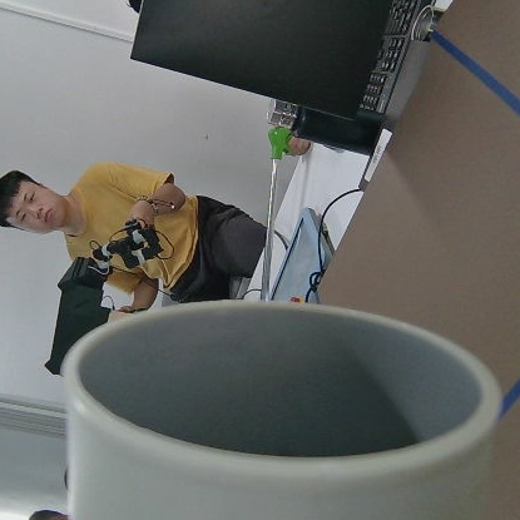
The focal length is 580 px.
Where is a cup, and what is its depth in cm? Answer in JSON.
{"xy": [229, 420], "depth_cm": 15.2}
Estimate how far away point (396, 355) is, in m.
0.135
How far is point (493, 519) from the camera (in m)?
0.426
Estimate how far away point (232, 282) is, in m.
2.131
